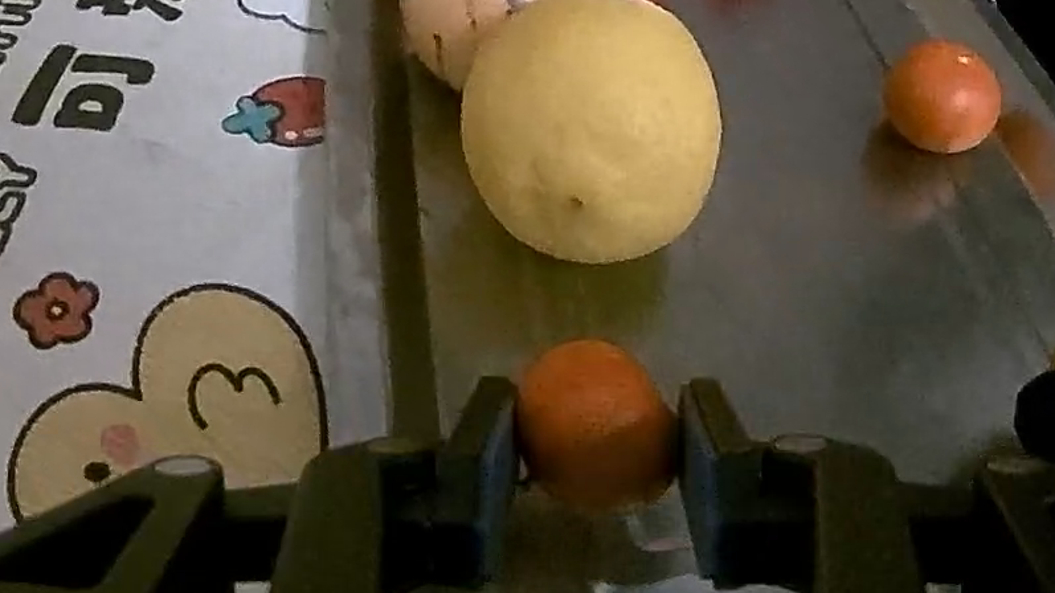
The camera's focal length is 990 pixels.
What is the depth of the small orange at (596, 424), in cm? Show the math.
True size ~ 2.7 cm
Edges: (569, 340), (623, 509)
Apparent size = sqrt((623 - 569)**2 + (509 - 340)**2) = 177 px
Distance from the camera = focal length * true size / apparent size = 990 * 2.7 / 177 = 15.1 cm
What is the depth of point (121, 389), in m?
0.17
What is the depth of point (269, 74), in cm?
24.7
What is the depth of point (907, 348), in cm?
21.6
